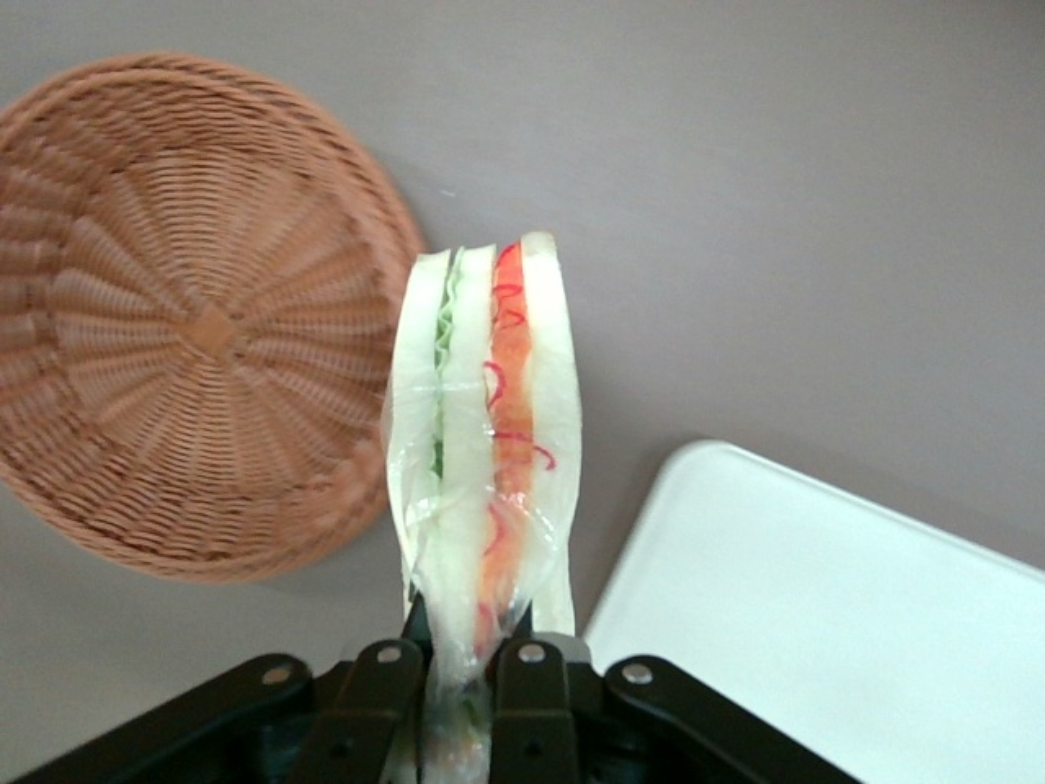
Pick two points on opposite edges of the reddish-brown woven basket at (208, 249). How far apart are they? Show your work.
True size ≈ 28.9 cm
Opposite edges: (210, 61), (210, 580)
Apparent size = 580 − 61 = 519 px
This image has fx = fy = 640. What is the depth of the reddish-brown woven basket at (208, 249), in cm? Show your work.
Distance from the camera = focal length × true size ÷ apparent size = 640 × 28.9 ÷ 519 = 35.6 cm
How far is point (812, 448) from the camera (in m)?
0.403
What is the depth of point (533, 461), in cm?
15.5
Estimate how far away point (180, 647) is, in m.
0.450
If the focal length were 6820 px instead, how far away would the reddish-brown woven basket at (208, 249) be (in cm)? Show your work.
Distance from the camera = focal length × true size ÷ apparent size = 6820 × 28.9 ÷ 519 = 379.8 cm
